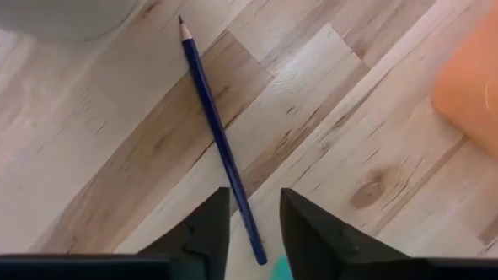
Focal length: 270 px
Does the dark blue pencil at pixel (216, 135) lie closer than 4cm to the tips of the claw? no
